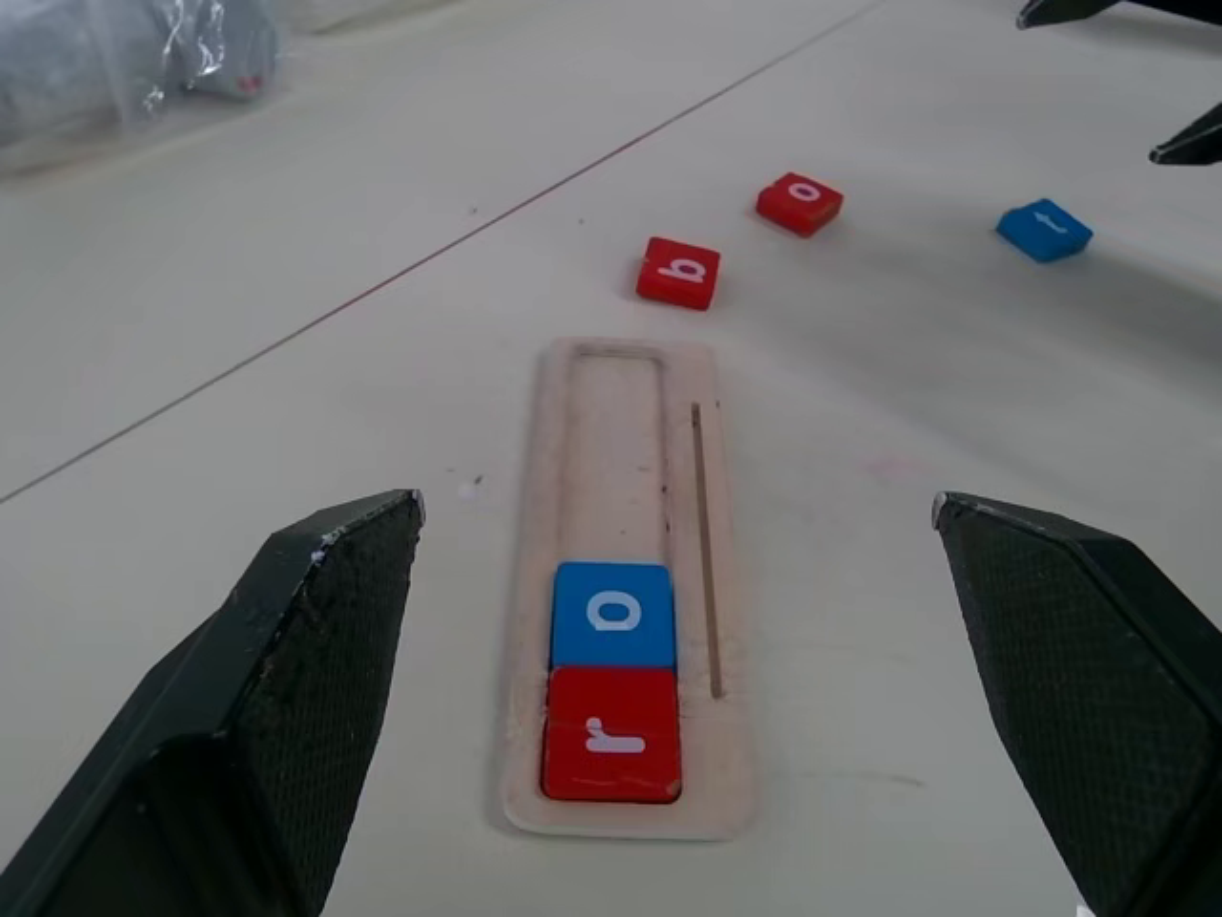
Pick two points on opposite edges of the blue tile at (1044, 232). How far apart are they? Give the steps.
Real span ≈ 3.4 cm
Edges: (1011, 209), (1075, 254)
Span in pixels = sqrt((1075 - 1011)^2 + (254 - 209)^2) = 78 px
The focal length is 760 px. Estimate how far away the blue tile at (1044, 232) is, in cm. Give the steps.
Depth = focal length * real span / span in pixels = 760 * 3.4 / 78 = 33.1 cm
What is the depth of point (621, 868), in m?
0.15
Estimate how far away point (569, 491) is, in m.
0.22
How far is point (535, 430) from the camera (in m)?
0.23
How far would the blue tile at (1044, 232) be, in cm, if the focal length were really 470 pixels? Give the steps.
Depth = focal length * real span / span in pixels = 470 * 3.4 / 78 = 20.5 cm
